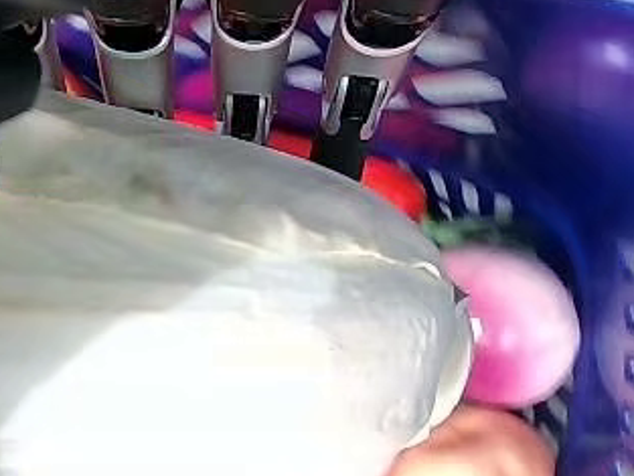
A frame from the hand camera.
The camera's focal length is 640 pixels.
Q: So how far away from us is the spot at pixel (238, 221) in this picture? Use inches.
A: The spot at pixel (238, 221) sits about 4.0 inches away.
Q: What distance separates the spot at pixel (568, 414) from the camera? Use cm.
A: Around 27.6 centimeters.
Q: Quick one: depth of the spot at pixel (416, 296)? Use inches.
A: Maybe 4.7 inches.
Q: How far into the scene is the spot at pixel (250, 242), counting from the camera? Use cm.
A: I'd estimate 10.1 centimeters.
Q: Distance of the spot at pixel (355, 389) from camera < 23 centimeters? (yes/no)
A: Yes.
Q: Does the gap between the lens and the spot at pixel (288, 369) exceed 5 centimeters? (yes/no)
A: Yes.
